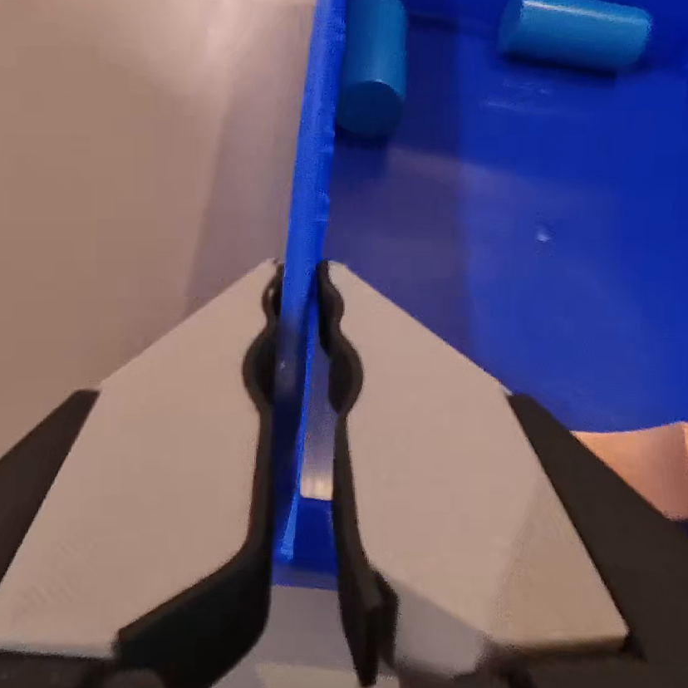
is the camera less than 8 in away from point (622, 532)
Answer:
yes
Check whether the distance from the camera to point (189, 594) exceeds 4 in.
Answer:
no
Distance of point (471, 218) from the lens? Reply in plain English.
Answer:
Measured from the camera, point (471, 218) is 10.8 in away.
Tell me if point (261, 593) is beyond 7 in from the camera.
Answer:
no
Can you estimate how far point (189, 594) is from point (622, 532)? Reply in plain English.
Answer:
Measured in 3D, the distance from point (622, 532) to point (189, 594) is 1.9 in.
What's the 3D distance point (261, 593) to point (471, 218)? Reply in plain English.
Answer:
Going straight from point (261, 593) to point (471, 218) covers 8.7 in.
